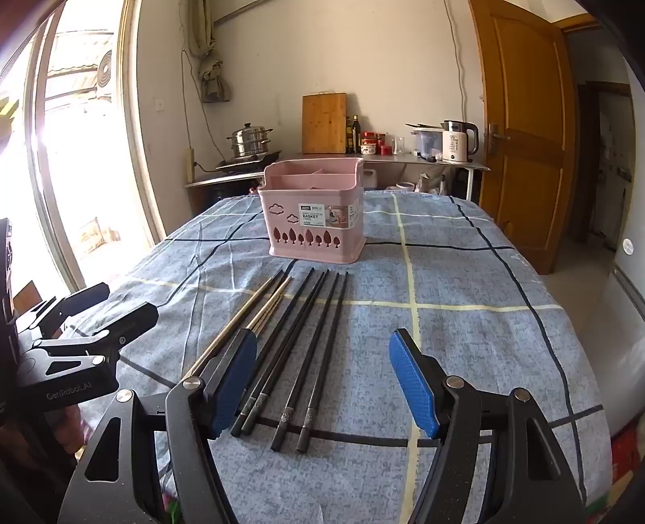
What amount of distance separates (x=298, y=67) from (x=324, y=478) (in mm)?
1943

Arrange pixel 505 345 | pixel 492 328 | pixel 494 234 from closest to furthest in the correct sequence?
pixel 505 345 → pixel 492 328 → pixel 494 234

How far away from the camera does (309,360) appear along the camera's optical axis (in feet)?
0.710

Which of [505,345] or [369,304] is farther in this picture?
[369,304]

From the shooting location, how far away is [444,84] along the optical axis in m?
1.145

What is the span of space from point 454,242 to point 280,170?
0.320 m

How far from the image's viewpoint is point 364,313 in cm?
26.1

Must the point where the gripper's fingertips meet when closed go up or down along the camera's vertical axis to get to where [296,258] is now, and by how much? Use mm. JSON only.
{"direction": "up", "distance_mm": 56}

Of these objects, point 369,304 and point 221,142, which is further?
point 221,142

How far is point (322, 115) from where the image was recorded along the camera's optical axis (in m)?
1.418

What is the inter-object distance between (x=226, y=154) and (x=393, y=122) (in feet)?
4.123

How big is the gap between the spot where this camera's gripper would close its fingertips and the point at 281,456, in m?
0.101

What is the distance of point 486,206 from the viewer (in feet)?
3.996

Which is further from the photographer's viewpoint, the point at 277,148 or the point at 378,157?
the point at 277,148

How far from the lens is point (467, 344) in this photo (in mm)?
206

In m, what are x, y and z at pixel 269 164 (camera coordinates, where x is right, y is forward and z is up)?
(-0.322, 1.421, 0.662)

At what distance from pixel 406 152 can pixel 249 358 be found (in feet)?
5.552

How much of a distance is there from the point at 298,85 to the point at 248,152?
2.063 feet

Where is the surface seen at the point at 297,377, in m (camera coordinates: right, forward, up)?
(-0.020, 0.201, -0.092)

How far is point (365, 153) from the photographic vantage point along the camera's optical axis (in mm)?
1418

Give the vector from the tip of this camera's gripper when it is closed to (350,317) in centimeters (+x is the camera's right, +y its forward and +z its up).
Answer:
(3.0, 13.1, -1.3)

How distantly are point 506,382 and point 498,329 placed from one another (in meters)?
0.071

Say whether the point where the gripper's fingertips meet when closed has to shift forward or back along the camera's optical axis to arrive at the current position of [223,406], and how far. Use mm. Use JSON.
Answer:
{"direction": "back", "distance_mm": 61}

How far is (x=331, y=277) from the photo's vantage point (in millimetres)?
326

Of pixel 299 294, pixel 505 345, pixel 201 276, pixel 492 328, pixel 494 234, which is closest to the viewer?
pixel 505 345

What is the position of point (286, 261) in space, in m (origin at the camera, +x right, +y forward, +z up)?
(-0.051, 0.372, 0.014)

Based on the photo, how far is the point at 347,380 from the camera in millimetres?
195
